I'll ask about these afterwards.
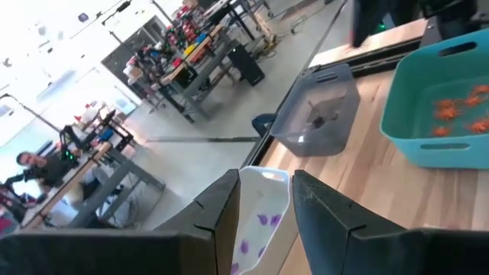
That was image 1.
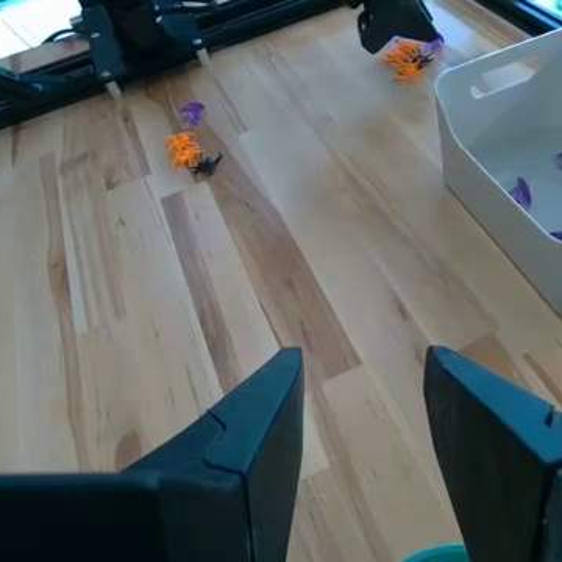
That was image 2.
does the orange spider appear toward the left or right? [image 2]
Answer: Left.
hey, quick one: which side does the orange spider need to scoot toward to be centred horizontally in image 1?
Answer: Left.
